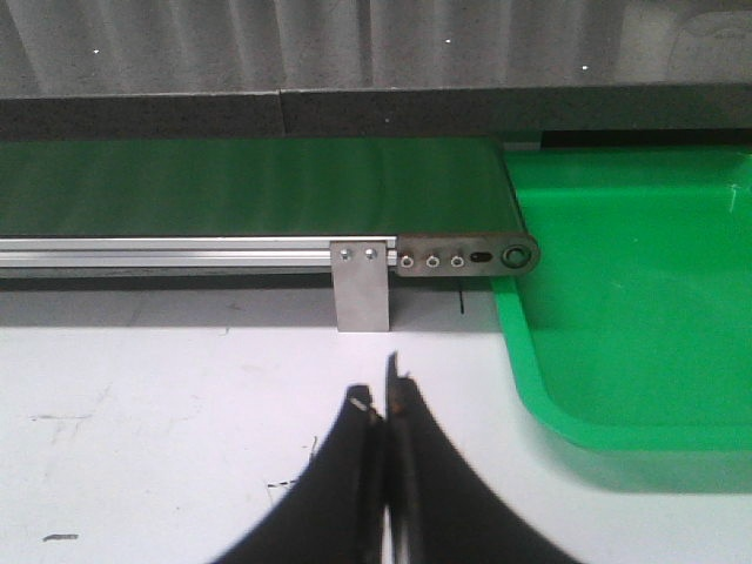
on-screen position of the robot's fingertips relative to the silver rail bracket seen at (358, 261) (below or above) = below
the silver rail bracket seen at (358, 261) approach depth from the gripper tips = 0.22 metres
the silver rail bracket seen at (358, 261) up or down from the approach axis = down
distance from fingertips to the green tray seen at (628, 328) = 0.29 metres
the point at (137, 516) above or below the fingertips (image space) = below
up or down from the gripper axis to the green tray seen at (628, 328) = down
